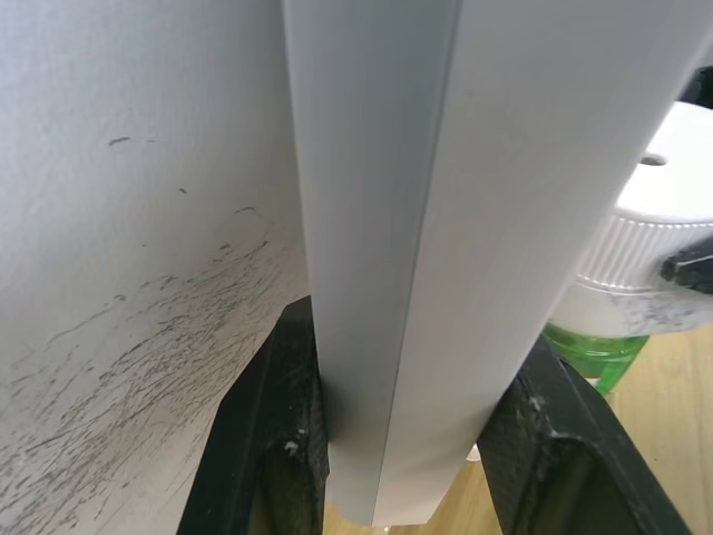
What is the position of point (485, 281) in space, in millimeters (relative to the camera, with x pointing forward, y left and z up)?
(53, -16, -1)

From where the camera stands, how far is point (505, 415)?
0.066 m

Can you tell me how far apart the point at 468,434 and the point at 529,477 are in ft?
0.040

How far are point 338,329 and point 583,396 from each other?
0.118 feet

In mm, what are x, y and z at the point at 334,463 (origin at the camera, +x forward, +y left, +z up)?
(84, 4, -36)

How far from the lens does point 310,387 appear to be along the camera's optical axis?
2.47 inches

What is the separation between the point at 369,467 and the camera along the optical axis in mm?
80

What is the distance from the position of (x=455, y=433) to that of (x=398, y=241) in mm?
37

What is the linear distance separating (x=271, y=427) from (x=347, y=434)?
0.79 inches

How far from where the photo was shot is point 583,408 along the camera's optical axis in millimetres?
61

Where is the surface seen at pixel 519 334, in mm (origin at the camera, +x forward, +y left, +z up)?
(57, -22, -8)

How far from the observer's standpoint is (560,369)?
0.218ft

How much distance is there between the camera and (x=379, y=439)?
2.79 inches

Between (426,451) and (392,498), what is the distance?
0.079ft

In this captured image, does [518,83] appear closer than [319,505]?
Yes

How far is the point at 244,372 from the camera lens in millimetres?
66

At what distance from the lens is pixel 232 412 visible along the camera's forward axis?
6.1 centimetres

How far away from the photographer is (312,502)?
2.46 inches
